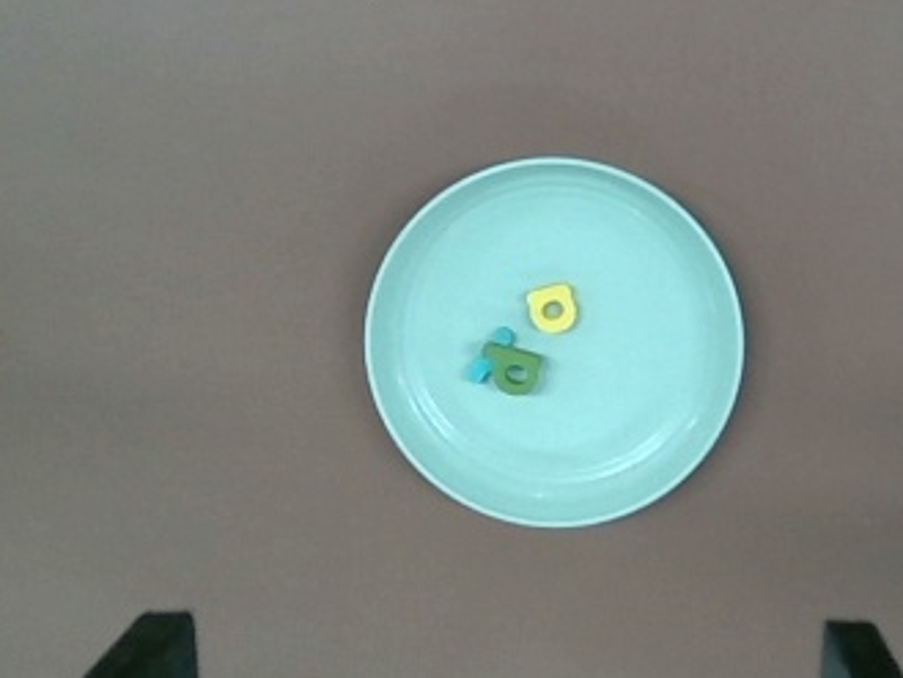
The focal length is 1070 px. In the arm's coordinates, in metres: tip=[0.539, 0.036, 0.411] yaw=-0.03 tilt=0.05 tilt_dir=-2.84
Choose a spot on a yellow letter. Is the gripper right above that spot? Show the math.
Yellow letter: at (550, 308)
Spot straight below the gripper: (599, 266)
Error right in the image ≈ -0.026 m
Error up in the image ≈ -0.023 m
Image right, in the arm's axes = (cos(yaw), sin(yaw)) = (cos(-0.03), sin(-0.03)) = (1.000, -0.030)
Image up, in the arm's axes = (-sin(yaw), cos(yaw)) = (0.030, 1.000)
Move = error right × image right + error up × image up = -0.026 × (1.000, -0.030) + (-0.023) × (0.030, 1.000) = (-0.027, -0.022) m
Target = tip + move = (0.539, 0.036) + (-0.027, -0.022) = (0.512, 0.014) m
Distance to move = √((-0.027)² + (-0.022)²) = 0.035 m
Lined up (within 0.02 m)? 0.035 ≥ 0.02, so no
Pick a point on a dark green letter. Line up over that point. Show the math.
Dark green letter: at (520, 371)
Spot straight below the gripper: (599, 266)
Error right in the image ≈ -0.043 m
Error up in the image ≈ -0.057 m
Image right, in the arm's axes = (cos(yaw), sin(yaw)) = (cos(-0.03), sin(-0.03)) = (1.000, -0.030)
Image up, in the arm's axes = (-sin(yaw), cos(yaw)) = (0.030, 1.000)
Move = error right × image right + error up × image up = -0.043 × (1.000, -0.030) + (-0.057) × (0.030, 1.000) = (-0.045, -0.056) m
Target = tip + move = (0.539, 0.036) + (-0.045, -0.056) = (0.494, -0.020) m
Distance to move = √((-0.045)² + (-0.056)²) = 0.072 m
Lined up already (within 0.02 m)? 0.072 ≥ 0.02, so no
